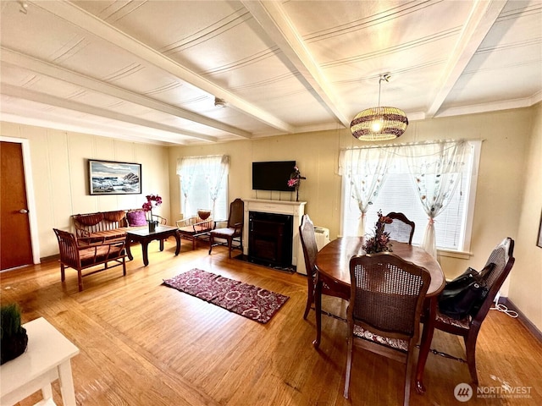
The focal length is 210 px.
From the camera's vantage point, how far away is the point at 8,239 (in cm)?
350

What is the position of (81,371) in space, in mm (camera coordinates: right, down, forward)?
(-1495, 1334, 1693)

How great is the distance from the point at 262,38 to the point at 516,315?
385 centimetres

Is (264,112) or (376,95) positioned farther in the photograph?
(264,112)

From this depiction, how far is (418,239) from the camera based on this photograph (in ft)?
10.4

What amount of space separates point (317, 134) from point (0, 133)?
502cm

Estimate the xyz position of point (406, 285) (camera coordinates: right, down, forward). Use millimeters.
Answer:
(836, 511, 1327)

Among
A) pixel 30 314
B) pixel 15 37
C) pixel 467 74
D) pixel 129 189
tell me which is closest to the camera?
pixel 15 37

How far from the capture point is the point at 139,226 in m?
4.96

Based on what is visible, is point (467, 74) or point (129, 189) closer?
point (467, 74)

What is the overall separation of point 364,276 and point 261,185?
3.10 m

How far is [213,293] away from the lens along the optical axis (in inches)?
112

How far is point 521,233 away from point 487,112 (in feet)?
4.93

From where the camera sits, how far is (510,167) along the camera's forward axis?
8.45ft

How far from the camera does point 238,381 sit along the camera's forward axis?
1639mm

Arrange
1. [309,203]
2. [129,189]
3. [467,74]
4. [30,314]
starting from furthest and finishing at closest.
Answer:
[129,189] > [309,203] > [30,314] > [467,74]

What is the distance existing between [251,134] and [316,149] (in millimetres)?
1382

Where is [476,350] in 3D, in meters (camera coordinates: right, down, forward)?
(1.90, 1.37, 1.98)

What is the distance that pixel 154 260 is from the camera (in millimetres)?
4070

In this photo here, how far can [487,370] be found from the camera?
1.76m

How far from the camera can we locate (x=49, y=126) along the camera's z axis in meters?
3.74

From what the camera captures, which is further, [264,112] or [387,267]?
[264,112]

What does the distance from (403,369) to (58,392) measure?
268 centimetres
